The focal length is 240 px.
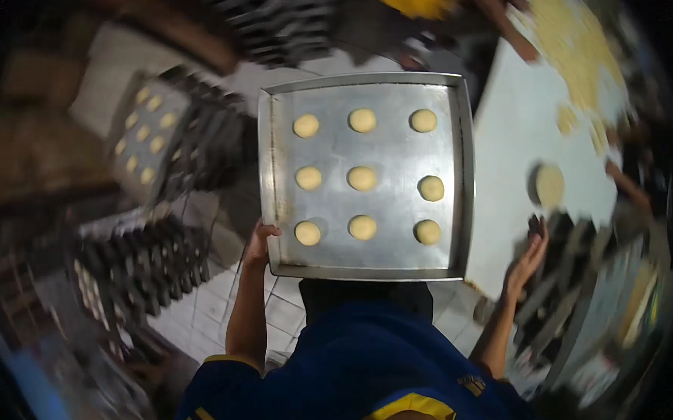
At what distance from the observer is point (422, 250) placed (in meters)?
0.522

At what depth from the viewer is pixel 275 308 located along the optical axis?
62.53 inches

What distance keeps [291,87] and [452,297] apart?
1.641m

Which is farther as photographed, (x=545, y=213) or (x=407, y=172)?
(x=545, y=213)

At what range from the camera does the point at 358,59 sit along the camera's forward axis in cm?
123.5

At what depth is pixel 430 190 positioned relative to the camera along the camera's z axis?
469 millimetres

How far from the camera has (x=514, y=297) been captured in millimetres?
364

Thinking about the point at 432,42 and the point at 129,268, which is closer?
the point at 129,268

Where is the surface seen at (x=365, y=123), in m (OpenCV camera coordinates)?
(0.063, -0.186, 0.486)

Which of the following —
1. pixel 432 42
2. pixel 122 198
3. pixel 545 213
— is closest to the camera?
pixel 545 213

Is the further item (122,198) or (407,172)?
(122,198)

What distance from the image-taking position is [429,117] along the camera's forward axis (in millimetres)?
470

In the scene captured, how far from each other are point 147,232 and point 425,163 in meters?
1.578

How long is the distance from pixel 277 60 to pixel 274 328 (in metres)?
1.854

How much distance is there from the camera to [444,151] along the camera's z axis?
480 millimetres

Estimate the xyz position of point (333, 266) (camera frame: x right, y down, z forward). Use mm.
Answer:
(-7, 139, 575)

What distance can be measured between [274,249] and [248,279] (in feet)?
0.363

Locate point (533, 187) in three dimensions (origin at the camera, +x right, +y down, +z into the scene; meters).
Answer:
(0.642, -0.079, 0.570)

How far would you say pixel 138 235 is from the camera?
1057mm

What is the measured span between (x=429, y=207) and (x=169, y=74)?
3.532 feet

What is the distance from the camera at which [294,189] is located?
0.538m

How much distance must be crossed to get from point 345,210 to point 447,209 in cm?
23.6

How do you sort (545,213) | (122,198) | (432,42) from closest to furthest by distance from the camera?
(545,213)
(122,198)
(432,42)
